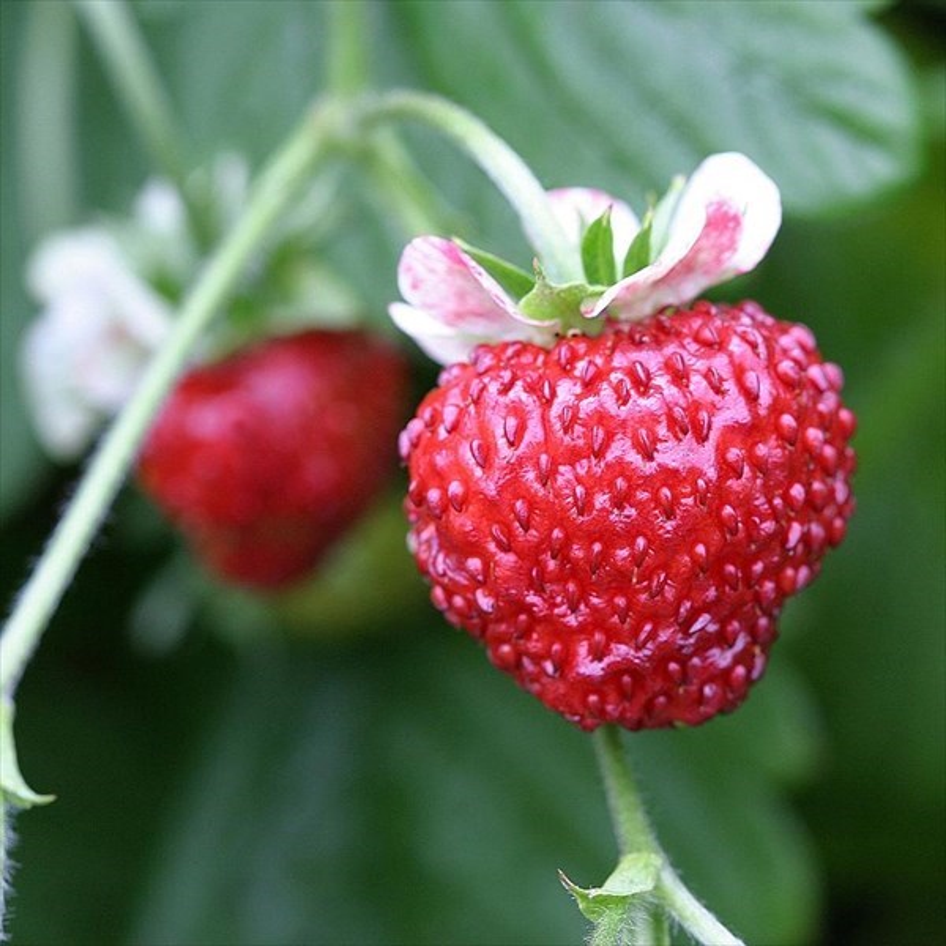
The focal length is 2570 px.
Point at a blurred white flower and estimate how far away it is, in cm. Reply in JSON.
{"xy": [85, 336], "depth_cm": 12.1}
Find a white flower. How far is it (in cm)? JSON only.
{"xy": [670, 273], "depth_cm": 8.6}
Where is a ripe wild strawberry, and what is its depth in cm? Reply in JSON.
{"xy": [623, 453], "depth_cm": 8.4}
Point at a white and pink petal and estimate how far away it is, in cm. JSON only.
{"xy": [456, 303], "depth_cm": 8.7}
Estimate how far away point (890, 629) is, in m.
0.15
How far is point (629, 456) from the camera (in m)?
0.08
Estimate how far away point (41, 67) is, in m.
0.14
